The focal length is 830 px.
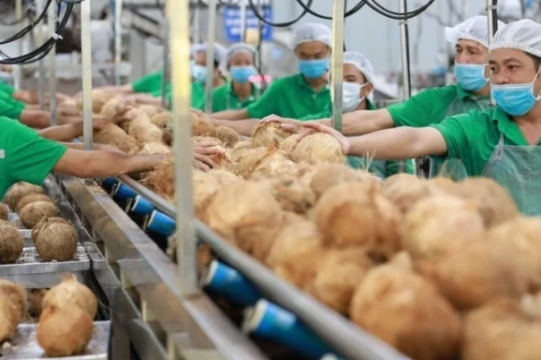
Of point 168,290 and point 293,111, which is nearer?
point 168,290

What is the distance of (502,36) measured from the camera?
132 inches

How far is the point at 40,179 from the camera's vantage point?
2912mm

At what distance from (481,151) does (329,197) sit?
183cm

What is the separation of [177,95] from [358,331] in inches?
28.9

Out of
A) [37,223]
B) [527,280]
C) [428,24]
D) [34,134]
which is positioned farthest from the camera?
[428,24]

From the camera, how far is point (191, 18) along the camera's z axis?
30.2ft

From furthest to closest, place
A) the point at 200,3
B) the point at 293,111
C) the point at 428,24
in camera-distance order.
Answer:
1. the point at 428,24
2. the point at 200,3
3. the point at 293,111

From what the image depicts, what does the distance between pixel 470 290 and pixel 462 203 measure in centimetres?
27

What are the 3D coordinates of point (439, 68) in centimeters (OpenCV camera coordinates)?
(226, -149, 1120)

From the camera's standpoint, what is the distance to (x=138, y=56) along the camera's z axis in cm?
1105

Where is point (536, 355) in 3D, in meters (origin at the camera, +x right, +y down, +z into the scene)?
(0.37, 0.25, 1.18)

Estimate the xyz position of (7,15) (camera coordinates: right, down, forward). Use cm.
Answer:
(-298, -186, 934)

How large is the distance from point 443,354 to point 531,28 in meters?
2.22

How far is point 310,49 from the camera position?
5.45 meters

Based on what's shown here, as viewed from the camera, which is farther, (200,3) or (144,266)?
(200,3)

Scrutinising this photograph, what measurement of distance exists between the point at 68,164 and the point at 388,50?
41.7ft

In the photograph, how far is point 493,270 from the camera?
143cm

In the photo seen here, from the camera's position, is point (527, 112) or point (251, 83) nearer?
point (527, 112)

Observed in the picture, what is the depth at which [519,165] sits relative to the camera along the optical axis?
3.37 metres

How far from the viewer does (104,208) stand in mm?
2876

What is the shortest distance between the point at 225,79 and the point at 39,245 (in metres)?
5.84

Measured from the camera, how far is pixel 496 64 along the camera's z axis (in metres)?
3.38
